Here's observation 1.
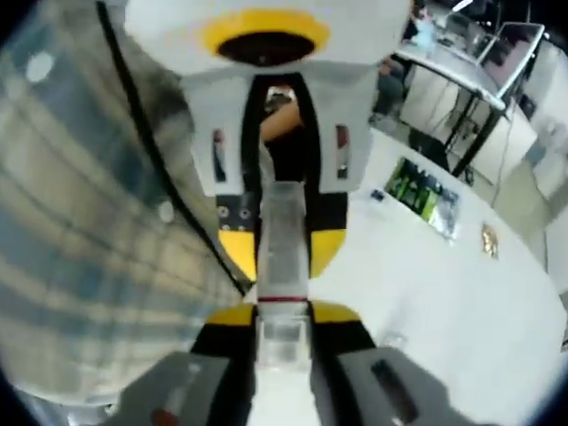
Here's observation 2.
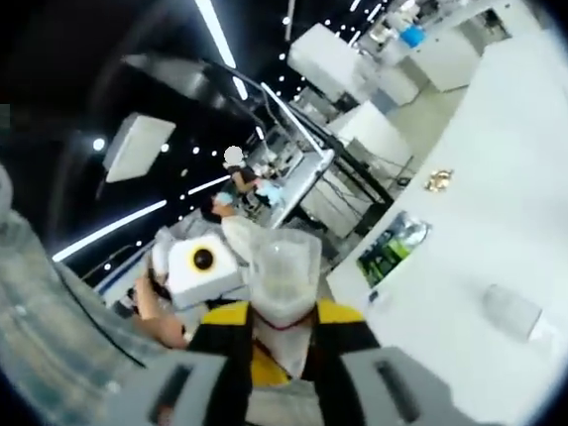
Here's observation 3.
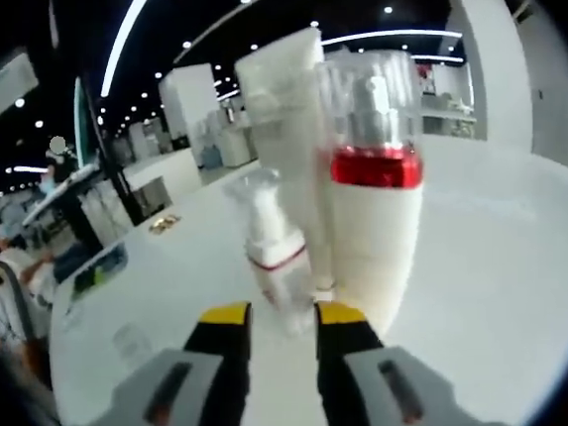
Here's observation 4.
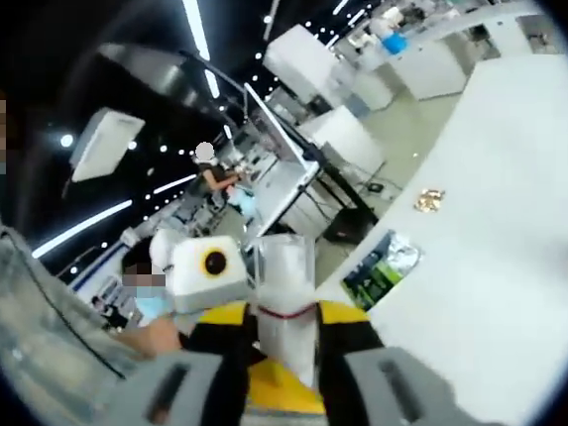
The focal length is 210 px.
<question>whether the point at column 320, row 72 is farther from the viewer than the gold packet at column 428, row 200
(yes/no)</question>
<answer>Yes.</answer>
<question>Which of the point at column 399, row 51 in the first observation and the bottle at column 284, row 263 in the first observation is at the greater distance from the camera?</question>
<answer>point at column 399, row 51 in the first observation</answer>
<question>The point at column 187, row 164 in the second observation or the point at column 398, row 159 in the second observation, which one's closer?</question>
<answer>point at column 398, row 159 in the second observation</answer>
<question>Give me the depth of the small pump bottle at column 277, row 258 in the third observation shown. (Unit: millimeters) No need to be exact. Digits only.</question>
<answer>90</answer>
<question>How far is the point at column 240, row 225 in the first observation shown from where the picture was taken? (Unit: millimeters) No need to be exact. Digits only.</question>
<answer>116</answer>
